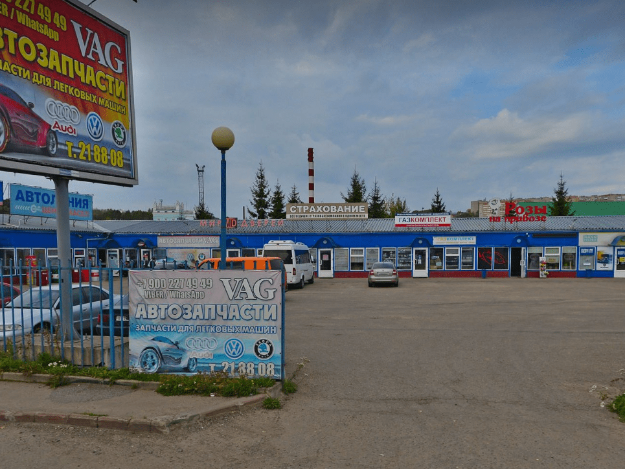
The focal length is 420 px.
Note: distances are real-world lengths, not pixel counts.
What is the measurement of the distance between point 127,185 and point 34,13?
3150 mm

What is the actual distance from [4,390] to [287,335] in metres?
5.53

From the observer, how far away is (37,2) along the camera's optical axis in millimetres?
7362

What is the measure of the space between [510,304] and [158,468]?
14214mm

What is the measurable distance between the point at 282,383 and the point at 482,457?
10.5ft

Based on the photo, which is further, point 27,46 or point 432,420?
point 27,46

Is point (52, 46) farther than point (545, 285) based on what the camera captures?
No

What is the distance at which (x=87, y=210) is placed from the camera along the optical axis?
31.5 meters

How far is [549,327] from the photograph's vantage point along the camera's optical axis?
1102 cm

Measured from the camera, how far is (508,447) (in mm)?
4525

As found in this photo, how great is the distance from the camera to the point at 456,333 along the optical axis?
1046 centimetres

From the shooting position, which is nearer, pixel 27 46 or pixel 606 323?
pixel 27 46

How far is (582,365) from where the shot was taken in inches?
293

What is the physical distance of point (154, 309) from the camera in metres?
7.07

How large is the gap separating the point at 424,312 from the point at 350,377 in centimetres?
730

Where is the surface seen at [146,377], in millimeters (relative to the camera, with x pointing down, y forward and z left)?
(2203, 6873, 2525)

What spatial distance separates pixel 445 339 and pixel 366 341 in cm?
190

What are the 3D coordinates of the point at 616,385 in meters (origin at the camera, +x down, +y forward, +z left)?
(2.42, 6.31, -4.86)

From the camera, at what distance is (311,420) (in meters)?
5.55

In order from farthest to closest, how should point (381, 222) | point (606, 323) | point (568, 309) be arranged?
point (381, 222), point (568, 309), point (606, 323)

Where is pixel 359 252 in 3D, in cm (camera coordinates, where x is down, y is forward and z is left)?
(127, 2994, -340)

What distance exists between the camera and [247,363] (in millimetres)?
6750

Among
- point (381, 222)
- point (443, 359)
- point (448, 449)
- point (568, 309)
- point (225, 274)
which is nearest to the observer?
point (448, 449)
